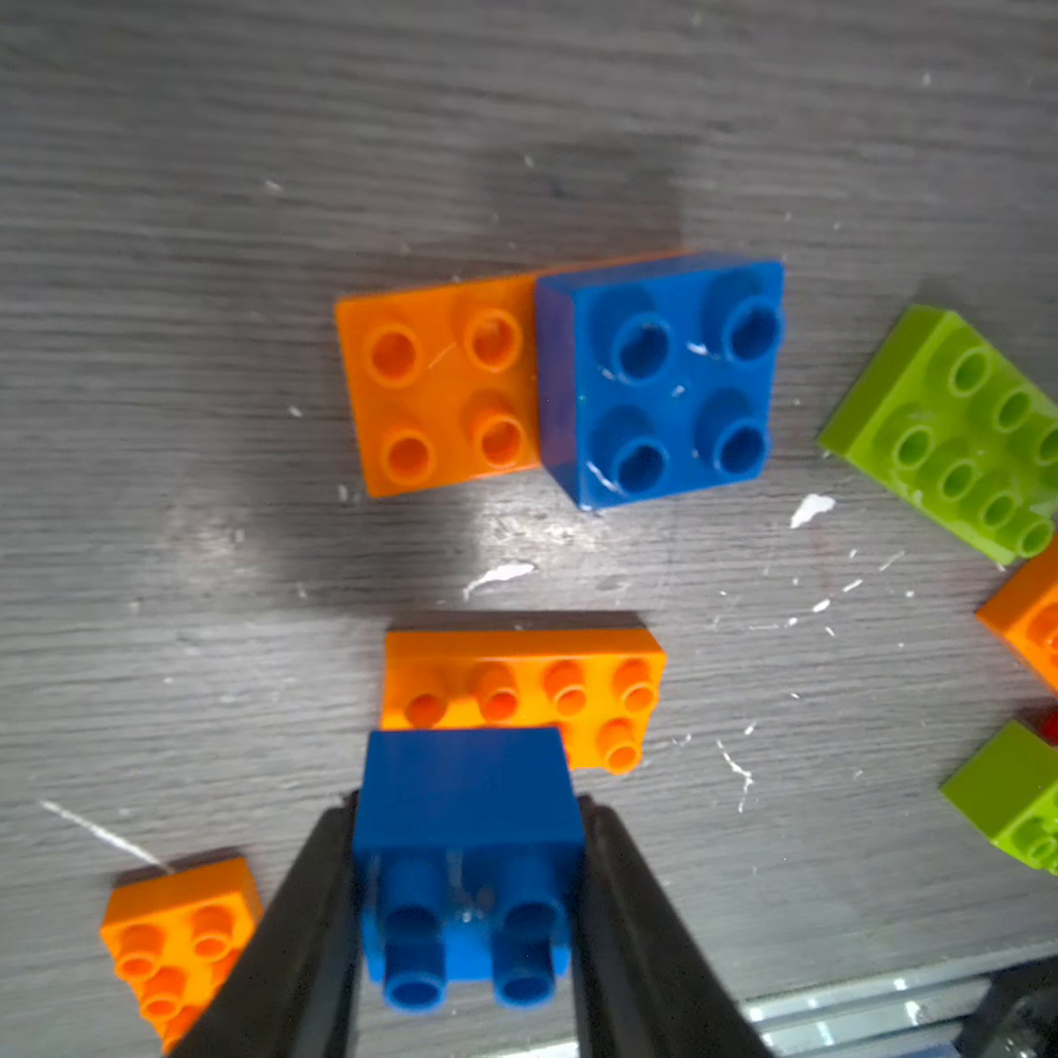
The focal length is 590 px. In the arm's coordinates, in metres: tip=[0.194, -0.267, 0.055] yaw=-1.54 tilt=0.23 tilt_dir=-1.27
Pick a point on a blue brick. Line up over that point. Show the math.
Blue brick: at (465, 778)
Going straight down, the gripper lands at: (453, 846)
Gap right in the picture ≈ 0.000 m
Gap up in the picture ≈ 0.022 m
Picture right, in the arm's axes = (cos(yaw), sin(yaw)) = (cos(-1.54), sin(-1.54)) = (0.031, -1.000)
Picture up, in the arm's axes = (-sin(yaw), cos(yaw)) = (1.000, 0.031)
Move = gap right × picture right + gap up × picture up = 0.000 × (0.031, -1.000) + 0.022 × (1.000, 0.031) = (0.022, 0.001) m
Goal = tip + move = (0.194, -0.267) + (0.022, 0.001) = (0.216, -0.266) m
Length of the move = √(0.022² + 0.001²) = 0.022 m
Lined up to begin with (within 0.02 m)? 0.022 ≥ 0.02, so no
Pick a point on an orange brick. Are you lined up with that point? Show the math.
Orange brick: at (520, 686)
Going straight down, the gripper lands at: (453, 846)
Gap right in the picture ≈ 0.021 m
Gap up in the picture ≈ 0.003 m
Picture right, in the arm's axes = (cos(yaw), sin(yaw)) = (cos(-1.54), sin(-1.54)) = (0.031, -1.000)
Picture up, in the arm's axes = (-sin(yaw), cos(yaw)) = (1.000, 0.031)
Move = gap right × picture right + gap up × picture up = 0.021 × (0.031, -1.000) + 0.003 × (1.000, 0.031) = (0.004, -0.021) m
Goal = tip + move = (0.194, -0.267) + (0.004, -0.021) = (0.198, -0.288) m
Length of the move = √(0.004² + (-0.021)²) = 0.021 m
Lined up (within 0.02 m)? 0.021 ≥ 0.02, so no
